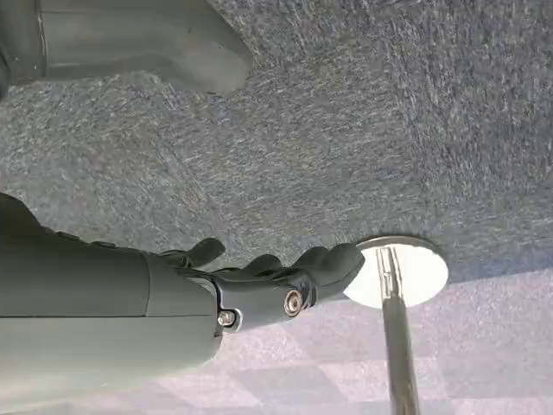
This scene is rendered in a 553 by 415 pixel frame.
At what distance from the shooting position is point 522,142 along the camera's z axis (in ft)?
2.446

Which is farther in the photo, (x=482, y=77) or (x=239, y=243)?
(x=239, y=243)

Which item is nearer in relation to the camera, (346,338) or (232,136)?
(232,136)

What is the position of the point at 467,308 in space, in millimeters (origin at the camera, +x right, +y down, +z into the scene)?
(568, 302, 1136)

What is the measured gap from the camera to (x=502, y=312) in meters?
1.138

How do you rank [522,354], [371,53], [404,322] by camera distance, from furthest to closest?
[522,354] > [404,322] > [371,53]

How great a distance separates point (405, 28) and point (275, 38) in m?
0.214

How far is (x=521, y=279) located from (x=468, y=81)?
25.03 inches

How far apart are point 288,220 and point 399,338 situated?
377 millimetres

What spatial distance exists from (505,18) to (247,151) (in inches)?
19.81

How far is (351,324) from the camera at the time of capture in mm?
1263

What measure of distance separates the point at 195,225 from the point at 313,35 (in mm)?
562

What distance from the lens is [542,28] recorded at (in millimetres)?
605

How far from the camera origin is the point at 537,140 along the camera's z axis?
739 millimetres

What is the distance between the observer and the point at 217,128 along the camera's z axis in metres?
0.776

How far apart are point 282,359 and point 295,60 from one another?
1.200 m

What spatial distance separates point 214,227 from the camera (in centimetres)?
99.0

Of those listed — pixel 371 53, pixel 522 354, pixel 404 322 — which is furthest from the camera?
pixel 522 354

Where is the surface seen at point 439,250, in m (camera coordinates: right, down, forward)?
(0.415, 0.110, 0.972)

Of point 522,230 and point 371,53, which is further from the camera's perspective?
point 522,230

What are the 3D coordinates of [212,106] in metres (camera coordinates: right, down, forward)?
(-0.127, -0.200, 0.740)

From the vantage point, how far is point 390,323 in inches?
35.35

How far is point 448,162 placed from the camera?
789mm
